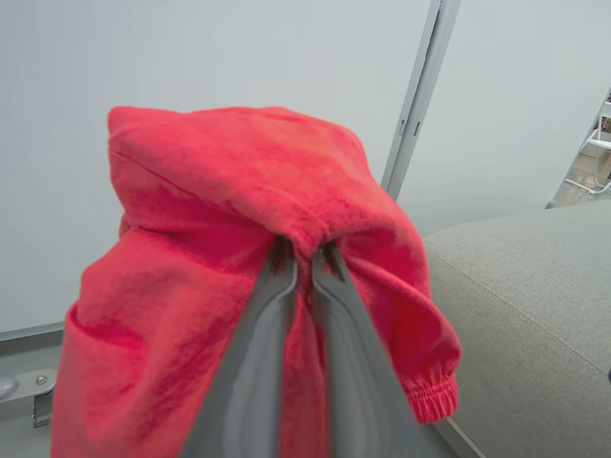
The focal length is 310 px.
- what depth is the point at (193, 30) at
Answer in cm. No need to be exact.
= 44
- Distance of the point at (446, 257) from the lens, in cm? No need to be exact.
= 53
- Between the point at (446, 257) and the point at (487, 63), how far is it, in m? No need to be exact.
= 0.57
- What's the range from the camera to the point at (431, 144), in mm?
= 818
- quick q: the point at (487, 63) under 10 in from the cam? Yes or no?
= no
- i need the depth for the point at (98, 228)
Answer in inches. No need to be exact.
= 20
